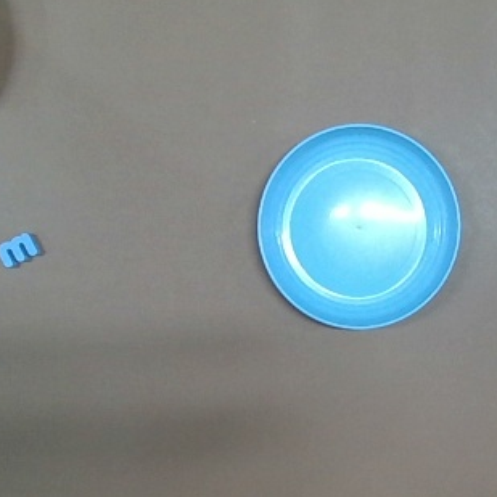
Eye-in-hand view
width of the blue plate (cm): 19.7
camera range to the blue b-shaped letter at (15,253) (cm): 61.7
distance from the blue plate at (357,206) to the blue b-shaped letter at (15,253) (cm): 34.5
